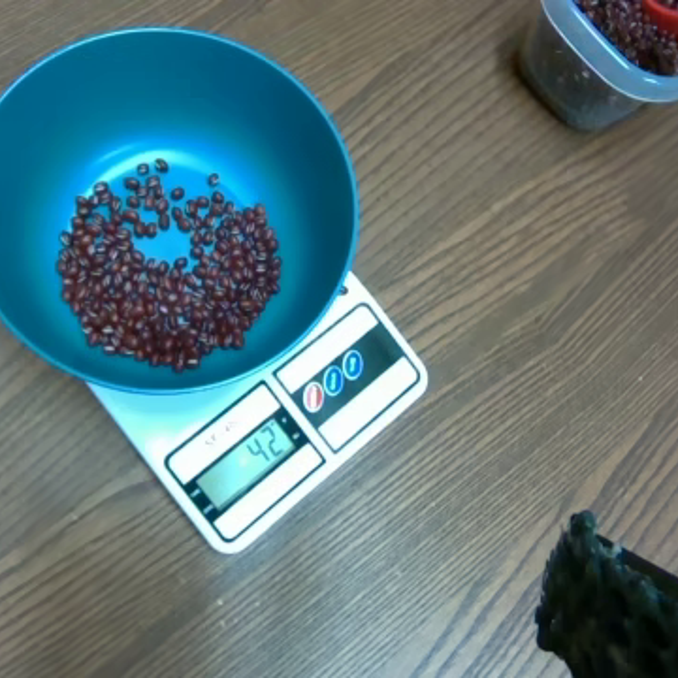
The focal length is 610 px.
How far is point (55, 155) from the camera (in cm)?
30.1
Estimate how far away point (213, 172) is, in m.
0.33
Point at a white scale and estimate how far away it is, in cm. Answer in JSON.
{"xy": [247, 441], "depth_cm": 32.2}
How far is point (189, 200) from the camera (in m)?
0.33
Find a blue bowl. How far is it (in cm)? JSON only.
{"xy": [145, 95], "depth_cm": 30.5}
